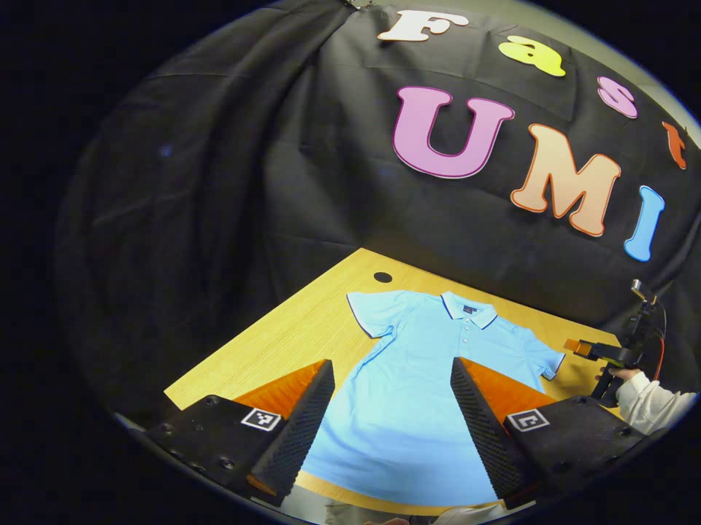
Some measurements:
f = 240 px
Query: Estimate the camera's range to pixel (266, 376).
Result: 322mm.
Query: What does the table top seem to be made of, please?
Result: Wood, or wood-effect board
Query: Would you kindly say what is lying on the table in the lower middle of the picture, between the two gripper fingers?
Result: It is a light blue short-sleeved polo shirt.
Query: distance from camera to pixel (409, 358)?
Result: 387mm.
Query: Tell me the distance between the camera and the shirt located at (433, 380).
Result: 340mm.
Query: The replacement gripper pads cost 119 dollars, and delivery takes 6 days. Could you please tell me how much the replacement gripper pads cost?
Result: The replacement gripper pads cost 119 dollars.
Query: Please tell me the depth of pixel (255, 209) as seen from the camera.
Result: 761mm.
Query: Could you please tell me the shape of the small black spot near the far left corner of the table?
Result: Round or oval
